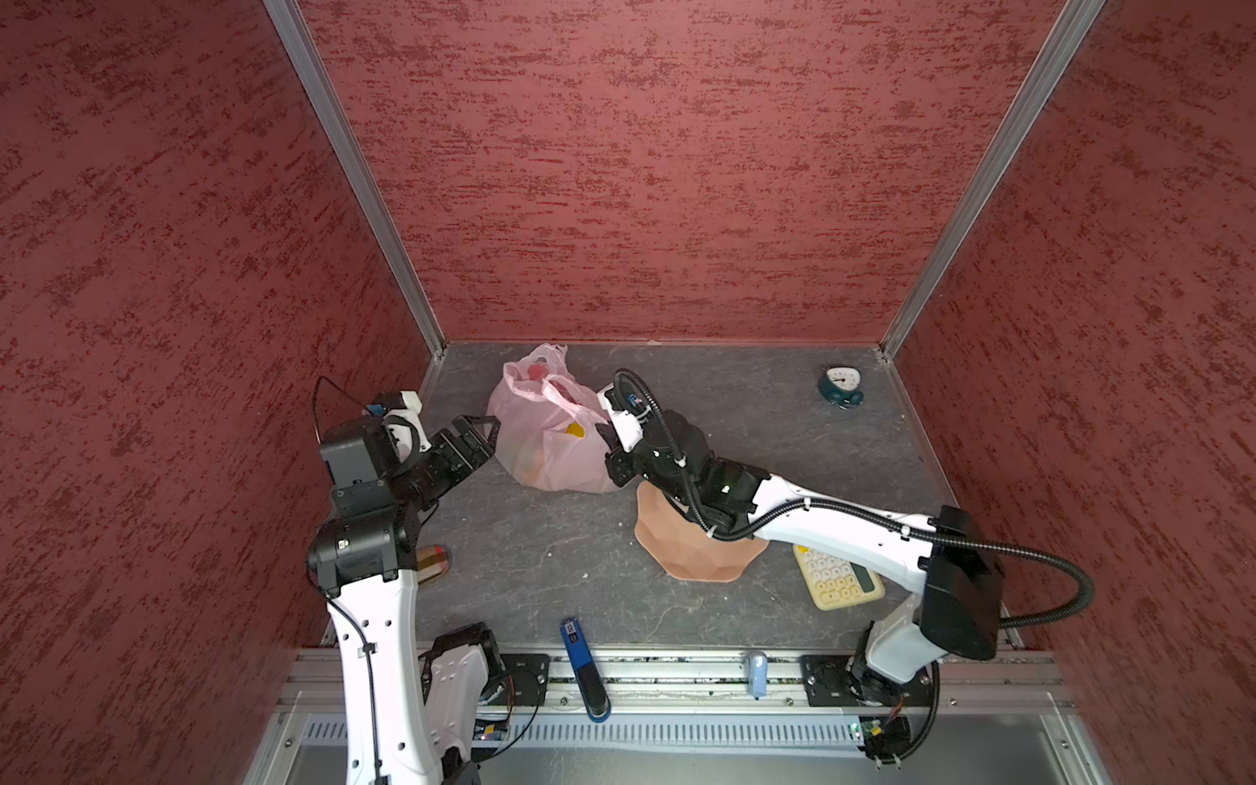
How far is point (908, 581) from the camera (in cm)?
46.3
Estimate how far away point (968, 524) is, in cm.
45.5
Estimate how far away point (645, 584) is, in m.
0.855
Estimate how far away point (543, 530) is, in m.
0.922
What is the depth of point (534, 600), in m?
0.837
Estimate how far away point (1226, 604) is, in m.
0.548
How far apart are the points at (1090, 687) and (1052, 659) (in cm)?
7.1
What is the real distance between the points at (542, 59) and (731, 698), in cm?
106.8
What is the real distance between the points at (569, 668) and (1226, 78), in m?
1.162
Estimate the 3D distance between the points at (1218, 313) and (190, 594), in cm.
128.9
